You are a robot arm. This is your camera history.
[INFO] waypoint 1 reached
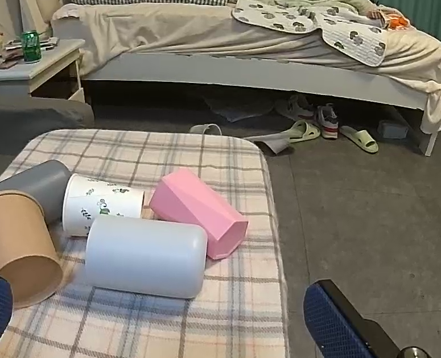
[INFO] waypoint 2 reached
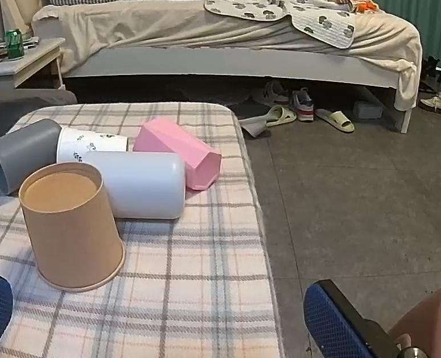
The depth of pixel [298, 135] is 164.9 centimeters.
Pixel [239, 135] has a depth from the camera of 54.4 centimeters.
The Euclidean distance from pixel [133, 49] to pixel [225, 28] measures 42.6 centimeters.
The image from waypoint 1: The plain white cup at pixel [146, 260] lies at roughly 28.4 centimeters from the camera.
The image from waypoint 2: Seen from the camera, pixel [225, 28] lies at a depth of 147.0 centimeters.
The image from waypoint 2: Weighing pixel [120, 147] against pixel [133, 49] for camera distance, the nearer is pixel [120, 147].
